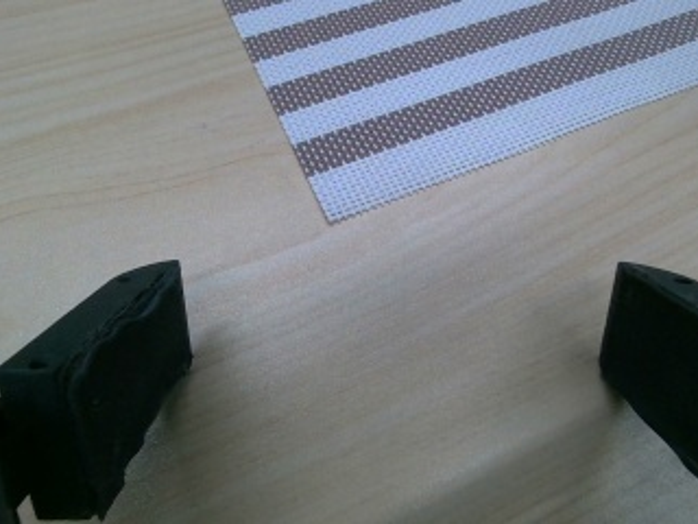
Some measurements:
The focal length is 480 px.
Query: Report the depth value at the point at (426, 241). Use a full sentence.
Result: The point at (426, 241) sits 11.3 centimeters from the camera.
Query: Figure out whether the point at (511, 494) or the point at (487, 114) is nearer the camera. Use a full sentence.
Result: Checking the point at (487, 114) against the point at (511, 494), the one with less depth is the point at (511, 494).
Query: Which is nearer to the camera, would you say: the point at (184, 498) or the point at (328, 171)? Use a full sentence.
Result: Between the point at (184, 498) and the point at (328, 171), the one more in the foreground is the point at (184, 498).
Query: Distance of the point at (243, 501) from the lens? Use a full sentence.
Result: The point at (243, 501) sits 8.8 centimeters from the camera.
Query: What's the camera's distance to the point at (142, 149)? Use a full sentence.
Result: From the lens, the point at (142, 149) is about 12.6 centimeters away.
